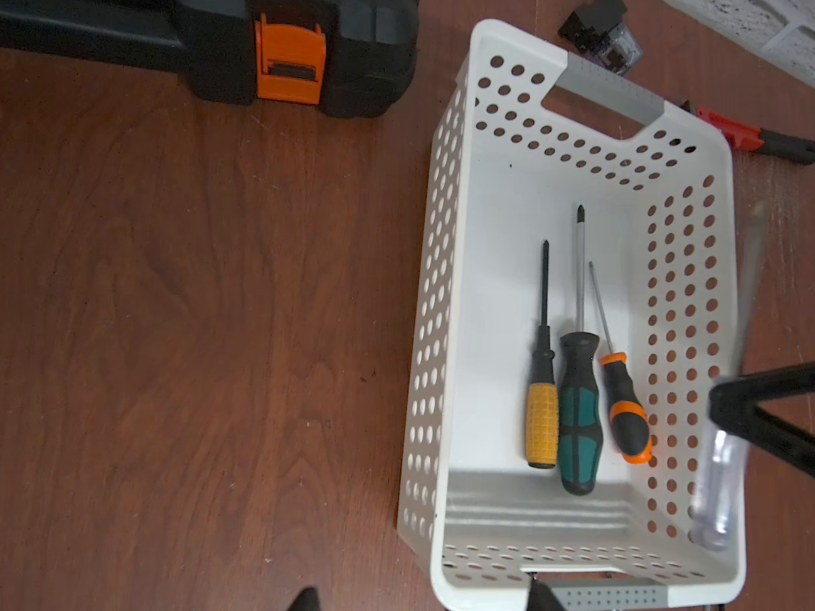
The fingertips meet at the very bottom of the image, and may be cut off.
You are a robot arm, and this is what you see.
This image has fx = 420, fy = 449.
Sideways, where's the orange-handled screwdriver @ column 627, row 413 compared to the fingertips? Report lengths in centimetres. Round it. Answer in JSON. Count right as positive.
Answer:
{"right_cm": 15}
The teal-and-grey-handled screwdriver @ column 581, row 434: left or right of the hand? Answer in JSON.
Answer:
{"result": "right"}
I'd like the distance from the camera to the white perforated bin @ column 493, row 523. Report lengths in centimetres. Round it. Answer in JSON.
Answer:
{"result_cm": 29}
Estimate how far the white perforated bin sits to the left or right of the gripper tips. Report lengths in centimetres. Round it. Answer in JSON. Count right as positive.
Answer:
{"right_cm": 5}
